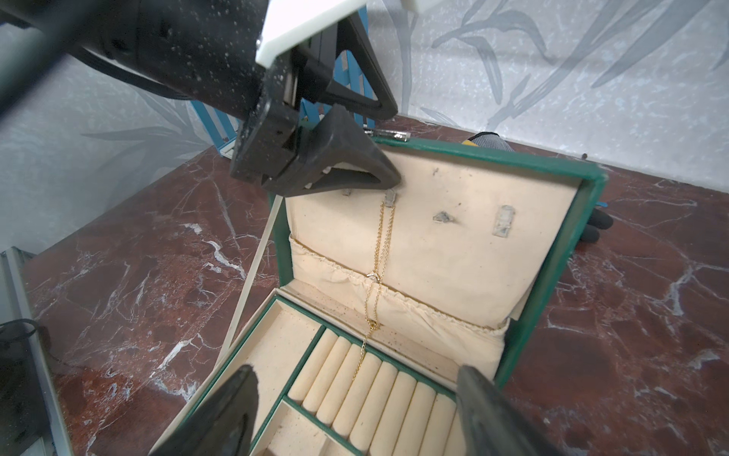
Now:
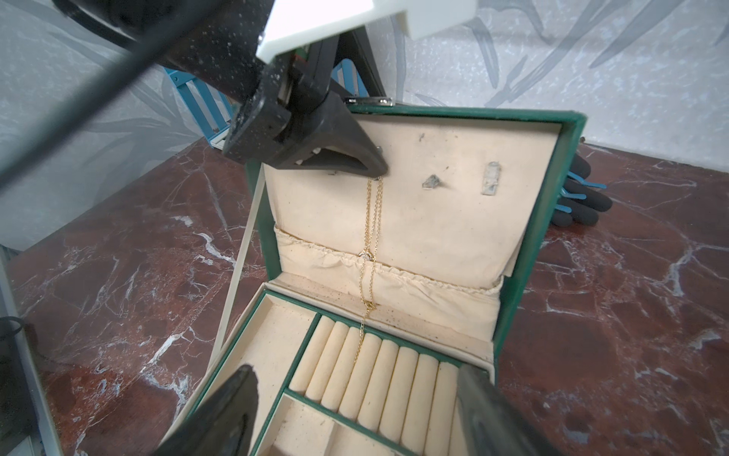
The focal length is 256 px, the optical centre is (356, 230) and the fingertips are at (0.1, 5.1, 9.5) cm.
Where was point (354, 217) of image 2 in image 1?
[365, 238]
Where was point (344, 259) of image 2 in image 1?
[352, 277]
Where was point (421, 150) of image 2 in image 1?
[434, 184]
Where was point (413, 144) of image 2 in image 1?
[426, 177]
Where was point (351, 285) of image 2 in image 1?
[357, 302]
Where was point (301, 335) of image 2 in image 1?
[305, 344]
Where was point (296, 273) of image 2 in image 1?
[306, 282]
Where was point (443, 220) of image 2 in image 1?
[452, 255]
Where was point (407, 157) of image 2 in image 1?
[420, 189]
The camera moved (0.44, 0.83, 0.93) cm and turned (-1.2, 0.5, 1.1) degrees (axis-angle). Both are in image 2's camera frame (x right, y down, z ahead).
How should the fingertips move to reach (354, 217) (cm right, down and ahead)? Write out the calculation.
Match in image 1: (365, 238)
Lens distortion: small, but non-square pixels can throw off triangulation
Depth by eye ≈ 22.0 cm
Right of the camera = (x - centre x) * depth / focal length = (354 - 356) * 22.0 / 256 = -0.2 cm
Down from the camera = (y - centre y) * depth / focal length = (217 - 230) * 22.0 / 256 = -1.1 cm
Offset = (right, down, depth) - fingertips = (-0.2, -1.1, 22.0) - (0.1, 5.1, 9.5) = (-0.3, -6.2, 12.5) cm
Between the fingers? no
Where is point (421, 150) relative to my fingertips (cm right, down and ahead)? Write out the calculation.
Match in image 1: (434, 184)
Lens distortion: small, but non-square pixels can throw off triangulation
Depth by eye ≈ 17.4 cm
Right of the camera ≈ 4.5 cm
Down from the camera ≈ -5.0 cm
Offset = (right, down, depth) - fingertips = (4.5, -5.0, 17.4) - (0.1, 5.1, 9.5) = (4.4, -10.1, 7.9) cm
Between the fingers? no
